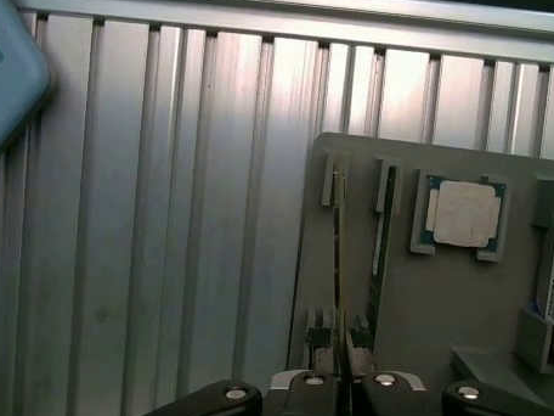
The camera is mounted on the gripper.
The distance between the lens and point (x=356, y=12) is 33.1cm.
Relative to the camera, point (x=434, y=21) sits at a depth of 32.8cm.
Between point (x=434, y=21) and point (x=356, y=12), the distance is 5.6cm.
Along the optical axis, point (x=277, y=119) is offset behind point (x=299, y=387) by 23.2cm.
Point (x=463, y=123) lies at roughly 33.0cm from the camera.
